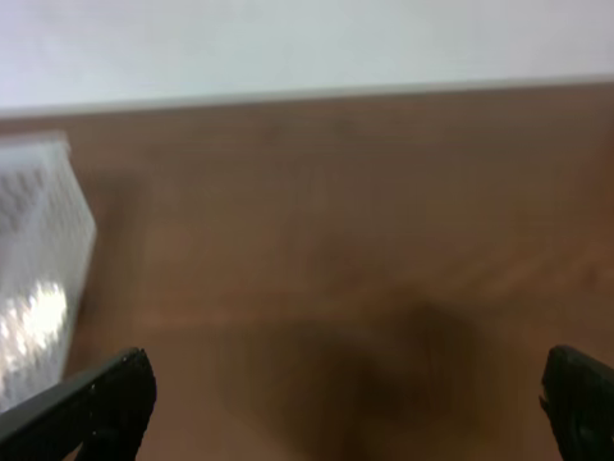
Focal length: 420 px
Right now, the white basket near (13, 215) is 38.3 cm from the gripper tips.
